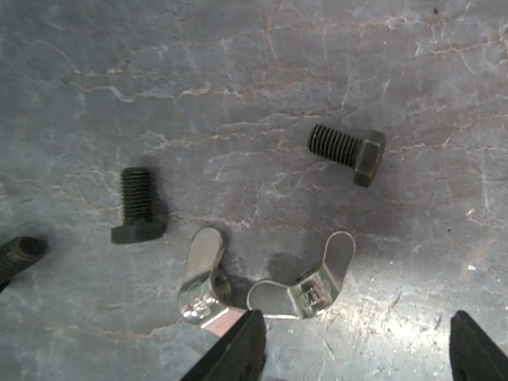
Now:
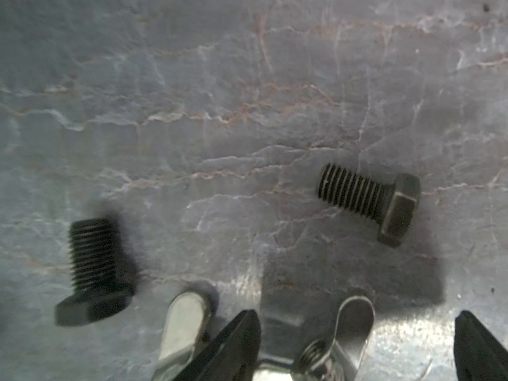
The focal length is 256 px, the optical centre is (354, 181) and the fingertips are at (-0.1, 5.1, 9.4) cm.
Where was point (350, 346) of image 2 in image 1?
[335, 270]
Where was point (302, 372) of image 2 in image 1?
[296, 287]
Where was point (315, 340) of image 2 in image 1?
[307, 269]
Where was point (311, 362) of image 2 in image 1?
[303, 278]
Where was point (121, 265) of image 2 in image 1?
[156, 207]
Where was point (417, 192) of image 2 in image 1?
[381, 141]
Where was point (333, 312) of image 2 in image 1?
[321, 247]
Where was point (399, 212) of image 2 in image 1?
[367, 153]
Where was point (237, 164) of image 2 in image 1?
[248, 128]
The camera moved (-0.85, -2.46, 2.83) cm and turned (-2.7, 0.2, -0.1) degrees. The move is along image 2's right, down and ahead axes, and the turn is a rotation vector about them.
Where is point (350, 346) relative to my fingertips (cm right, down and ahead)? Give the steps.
In image 1: (335, 270)
Lens distortion: small
Corrected for the turn = (335, 270) rotated by (2.7, -0.2, 0.1) degrees = (334, 257)
Disparity in y = 257 − 346 = -89 px
Pixels from centre = 257 − 181 = 76 px
Depth = (focal length × move down − pixels from centre × move ahead) / disparity = (256 × (-2.46) − 76 × 2.83) / (-89) = (-629.76 − 215.08) / (-89) = -844.84 / (-89) = 9.5 cm
Right of the camera ≈ -0.2 cm
Down from the camera ≈ 5.7 cm
Offset = (right, down, depth) − fingertips = (-0.2, 5.7, 9.5) − (-0.1, 5.1, 9.4) = (-0.1, 0.6, 0.1) cm
Between the fingers? yes
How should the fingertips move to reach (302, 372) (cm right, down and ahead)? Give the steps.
In image 1: (296, 287)
Lens distortion: small
Corrected for the turn = (296, 287) rotated by (2.7, -0.2, 0.1) degrees = (296, 273)
Disparity in y = 273 − 372 = -99 px
Pixels from centre = 273 − 181 = 92 px
Depth = (focal length × move down − pixels from centre × move ahead) / disparity = (256 × (-2.46) − 92 × 2.83) / (-99) = (-629.76 − 260.36) / (-99) = -890.12 / (-99) = 9.0 cm
Right of the camera ≈ -1.8 cm
Down from the camera ≈ 6.3 cm
Offset = (right, down, depth) − fingertips = (-1.8, 6.3, 9.0) − (-0.1, 5.1, 9.4) = (-1.7, 1.2, -0.4) cm
Between the fingers? yes
